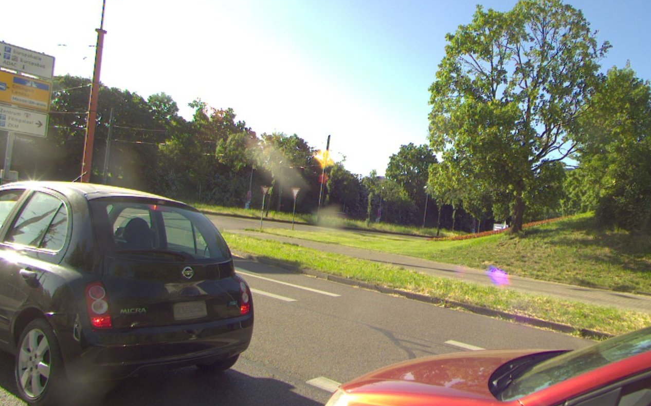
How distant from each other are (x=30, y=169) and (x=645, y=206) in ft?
231

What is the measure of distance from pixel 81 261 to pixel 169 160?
250 feet

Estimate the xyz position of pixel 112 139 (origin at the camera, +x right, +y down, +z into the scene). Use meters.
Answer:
(-25.75, -7.38, 66.64)

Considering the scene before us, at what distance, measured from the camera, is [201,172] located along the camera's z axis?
73.3 metres

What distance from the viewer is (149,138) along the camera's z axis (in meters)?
69.5

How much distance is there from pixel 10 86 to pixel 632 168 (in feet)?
84.7

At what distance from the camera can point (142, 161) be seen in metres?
68.6

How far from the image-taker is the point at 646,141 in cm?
1931

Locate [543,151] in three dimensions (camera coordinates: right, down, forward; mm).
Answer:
(10320, -2360, 23016)

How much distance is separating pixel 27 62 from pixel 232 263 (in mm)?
21593

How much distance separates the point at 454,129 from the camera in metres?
22.5

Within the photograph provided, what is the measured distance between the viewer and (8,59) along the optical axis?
2175 cm

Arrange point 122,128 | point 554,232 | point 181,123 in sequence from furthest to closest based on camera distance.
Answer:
point 181,123 > point 122,128 > point 554,232

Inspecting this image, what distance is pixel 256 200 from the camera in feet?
258

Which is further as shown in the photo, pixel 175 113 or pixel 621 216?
pixel 175 113

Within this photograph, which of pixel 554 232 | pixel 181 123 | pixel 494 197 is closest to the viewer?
pixel 554 232

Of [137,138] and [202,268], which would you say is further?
[137,138]

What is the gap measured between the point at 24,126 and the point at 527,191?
2044 cm

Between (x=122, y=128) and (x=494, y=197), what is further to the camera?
(x=122, y=128)

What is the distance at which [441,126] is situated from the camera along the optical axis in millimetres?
21539

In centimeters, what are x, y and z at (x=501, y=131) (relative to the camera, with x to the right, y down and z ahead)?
(693, -271, 1942)

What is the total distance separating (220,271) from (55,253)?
1.33 meters

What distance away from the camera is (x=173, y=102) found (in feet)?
255
